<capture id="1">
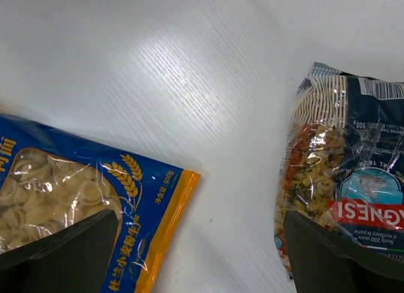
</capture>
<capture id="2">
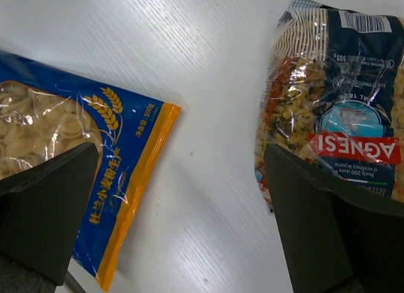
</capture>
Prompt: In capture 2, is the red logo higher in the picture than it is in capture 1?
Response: yes

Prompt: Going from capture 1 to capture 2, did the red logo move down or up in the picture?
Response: up

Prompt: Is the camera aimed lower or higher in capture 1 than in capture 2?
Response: higher

